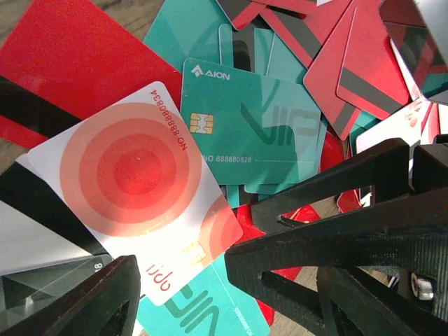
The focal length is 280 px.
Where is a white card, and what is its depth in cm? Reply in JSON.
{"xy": [133, 175], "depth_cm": 11.0}
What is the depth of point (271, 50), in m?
0.134
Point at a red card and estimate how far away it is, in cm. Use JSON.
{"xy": [63, 63], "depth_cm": 9.2}
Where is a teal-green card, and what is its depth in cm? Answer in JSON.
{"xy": [259, 126], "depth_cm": 13.7}
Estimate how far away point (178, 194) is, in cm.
12.2
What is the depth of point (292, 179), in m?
0.158
